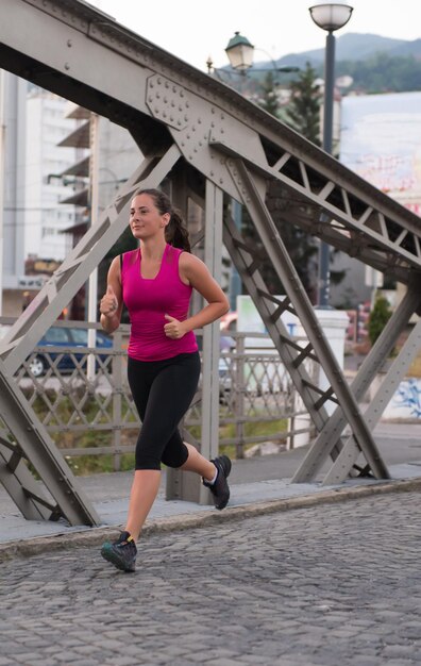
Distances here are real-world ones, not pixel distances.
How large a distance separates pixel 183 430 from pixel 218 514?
0.76m

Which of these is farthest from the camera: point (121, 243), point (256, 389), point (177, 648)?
point (121, 243)

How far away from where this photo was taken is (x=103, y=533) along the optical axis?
7.46 meters

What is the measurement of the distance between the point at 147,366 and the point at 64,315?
1941 inches

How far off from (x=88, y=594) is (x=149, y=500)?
2.69 feet

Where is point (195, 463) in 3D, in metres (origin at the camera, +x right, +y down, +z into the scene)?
(-0.09, 0.75, 7.45)

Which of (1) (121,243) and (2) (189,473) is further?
(1) (121,243)

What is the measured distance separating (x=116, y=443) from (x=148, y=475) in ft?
18.5

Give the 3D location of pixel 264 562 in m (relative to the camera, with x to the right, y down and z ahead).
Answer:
(0.28, 1.21, 6.82)

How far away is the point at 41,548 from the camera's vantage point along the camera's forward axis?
7.05 metres

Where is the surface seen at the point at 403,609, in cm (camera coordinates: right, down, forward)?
(85, 121, 566)

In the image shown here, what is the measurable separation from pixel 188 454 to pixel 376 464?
3692mm

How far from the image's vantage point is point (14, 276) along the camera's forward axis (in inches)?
2726

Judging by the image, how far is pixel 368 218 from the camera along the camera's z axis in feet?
35.1

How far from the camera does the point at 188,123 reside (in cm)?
859

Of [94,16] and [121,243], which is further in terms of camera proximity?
[121,243]

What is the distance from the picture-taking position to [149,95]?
8.18 meters

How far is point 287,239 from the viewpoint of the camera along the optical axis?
7619 centimetres

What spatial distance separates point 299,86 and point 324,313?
63336 mm

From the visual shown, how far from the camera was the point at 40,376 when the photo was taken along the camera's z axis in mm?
11391

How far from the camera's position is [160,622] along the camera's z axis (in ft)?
17.4

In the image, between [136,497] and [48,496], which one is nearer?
[136,497]

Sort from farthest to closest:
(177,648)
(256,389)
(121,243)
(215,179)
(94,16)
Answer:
(121,243) → (256,389) → (215,179) → (94,16) → (177,648)
